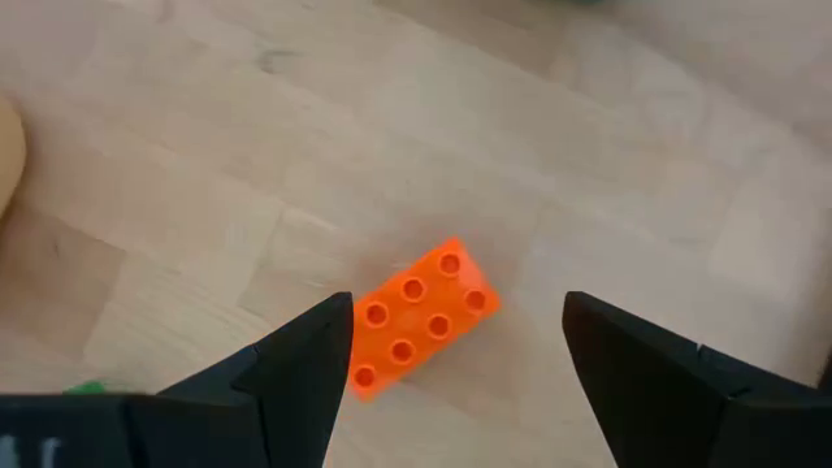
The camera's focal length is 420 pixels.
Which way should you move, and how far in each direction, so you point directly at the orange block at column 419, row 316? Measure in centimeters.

1.0 centimetres to the left, 1.8 centimetres down.

